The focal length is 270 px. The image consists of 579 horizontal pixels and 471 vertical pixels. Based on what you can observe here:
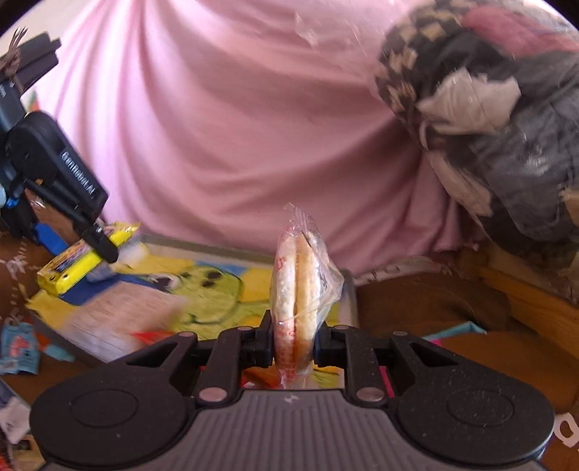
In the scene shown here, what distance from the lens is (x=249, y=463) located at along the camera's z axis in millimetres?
35

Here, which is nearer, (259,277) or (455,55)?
(455,55)

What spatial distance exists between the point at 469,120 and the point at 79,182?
33.9cm

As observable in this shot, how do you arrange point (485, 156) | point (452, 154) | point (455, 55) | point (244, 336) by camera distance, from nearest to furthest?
point (244, 336), point (455, 55), point (485, 156), point (452, 154)

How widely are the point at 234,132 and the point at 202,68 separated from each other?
0.525 feet

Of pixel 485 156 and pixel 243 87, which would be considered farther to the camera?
pixel 243 87

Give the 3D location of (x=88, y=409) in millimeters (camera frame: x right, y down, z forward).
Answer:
(-45, 34, 38)

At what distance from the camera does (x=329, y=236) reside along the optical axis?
1.381 ft

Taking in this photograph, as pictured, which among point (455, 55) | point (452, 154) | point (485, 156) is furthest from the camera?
point (452, 154)

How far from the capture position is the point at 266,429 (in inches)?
1.71

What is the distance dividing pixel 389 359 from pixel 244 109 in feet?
1.521

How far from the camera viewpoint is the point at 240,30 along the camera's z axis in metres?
0.406

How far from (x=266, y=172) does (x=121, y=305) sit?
29.0 cm

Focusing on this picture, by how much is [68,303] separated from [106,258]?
0.163 metres

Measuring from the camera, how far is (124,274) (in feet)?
1.134

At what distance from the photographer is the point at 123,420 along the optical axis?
38 mm

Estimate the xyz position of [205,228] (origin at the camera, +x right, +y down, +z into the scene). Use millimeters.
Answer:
(-138, -38, 408)

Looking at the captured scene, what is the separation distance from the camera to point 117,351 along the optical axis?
17.7 cm

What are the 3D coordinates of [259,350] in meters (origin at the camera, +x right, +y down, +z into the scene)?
(-0.012, 0.036, 0.093)

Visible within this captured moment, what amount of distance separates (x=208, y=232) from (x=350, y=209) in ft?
0.758

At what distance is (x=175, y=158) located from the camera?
0.420 m

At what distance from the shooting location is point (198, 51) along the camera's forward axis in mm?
389

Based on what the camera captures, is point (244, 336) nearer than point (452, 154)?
Yes
